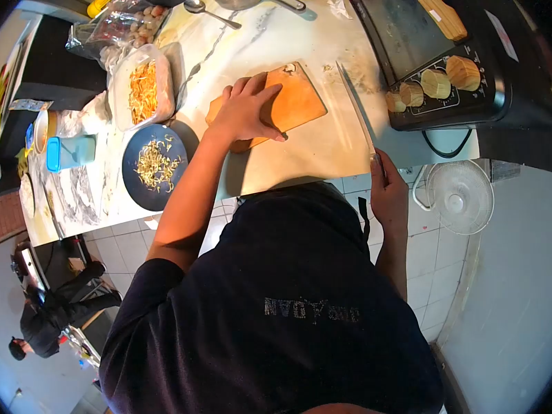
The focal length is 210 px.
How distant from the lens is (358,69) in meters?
0.37

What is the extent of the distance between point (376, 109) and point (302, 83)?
16.9 centimetres

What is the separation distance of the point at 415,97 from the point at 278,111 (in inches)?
10.35

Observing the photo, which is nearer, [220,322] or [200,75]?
[220,322]

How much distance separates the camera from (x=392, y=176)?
32.0cm

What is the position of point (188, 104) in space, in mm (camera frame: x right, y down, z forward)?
(-199, -238, 418)

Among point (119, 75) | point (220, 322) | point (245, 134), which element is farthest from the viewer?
point (119, 75)

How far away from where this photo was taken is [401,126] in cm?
35.2

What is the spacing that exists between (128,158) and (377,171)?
0.54m

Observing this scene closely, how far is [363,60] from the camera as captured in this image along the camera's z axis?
0.36 meters

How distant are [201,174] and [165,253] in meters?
0.14

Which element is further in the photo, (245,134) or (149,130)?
(149,130)

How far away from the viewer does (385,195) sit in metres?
0.32

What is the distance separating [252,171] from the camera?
0.45 meters

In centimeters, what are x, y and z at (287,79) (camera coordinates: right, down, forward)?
(2.6, -26.2, 37.8)

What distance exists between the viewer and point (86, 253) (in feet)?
5.42

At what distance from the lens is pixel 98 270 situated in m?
1.73

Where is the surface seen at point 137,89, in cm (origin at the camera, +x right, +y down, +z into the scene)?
(-33.6, -29.3, 37.9)

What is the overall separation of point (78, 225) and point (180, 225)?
63.5cm

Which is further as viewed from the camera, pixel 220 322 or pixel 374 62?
pixel 374 62

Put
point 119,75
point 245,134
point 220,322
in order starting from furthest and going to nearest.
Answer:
point 119,75 > point 245,134 > point 220,322

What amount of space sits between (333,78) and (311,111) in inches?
3.84

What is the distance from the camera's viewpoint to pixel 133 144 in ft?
1.33
